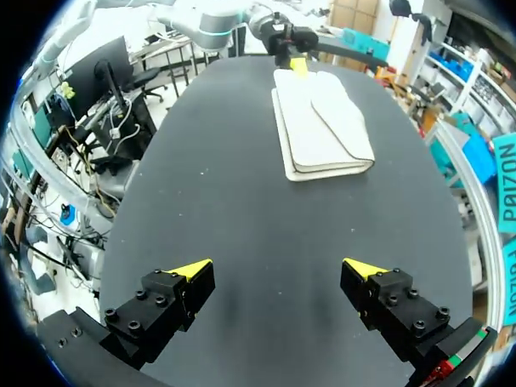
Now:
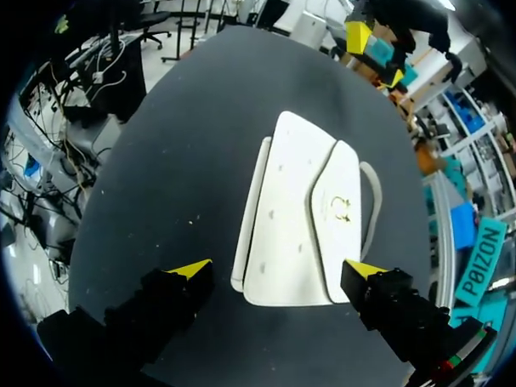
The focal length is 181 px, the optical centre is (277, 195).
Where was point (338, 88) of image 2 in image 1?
hidden
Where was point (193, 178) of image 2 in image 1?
[202, 150]
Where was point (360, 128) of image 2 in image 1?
hidden
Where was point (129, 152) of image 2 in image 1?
[158, 149]
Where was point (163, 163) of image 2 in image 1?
[182, 148]
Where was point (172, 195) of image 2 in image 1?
[189, 162]
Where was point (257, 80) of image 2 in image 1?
[238, 90]
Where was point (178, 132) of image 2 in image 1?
[190, 131]
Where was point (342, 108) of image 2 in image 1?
hidden
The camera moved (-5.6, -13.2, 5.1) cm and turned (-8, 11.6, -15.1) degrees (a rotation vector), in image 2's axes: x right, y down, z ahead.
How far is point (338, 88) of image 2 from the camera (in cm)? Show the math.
Same point in image 1: hidden, so can't triangulate
Depth by eye ≈ 39.5 cm
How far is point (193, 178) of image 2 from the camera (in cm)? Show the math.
Same point in image 1: (202, 150)
Lens distortion: too large to triangulate
Depth by eye ≈ 19.1 cm
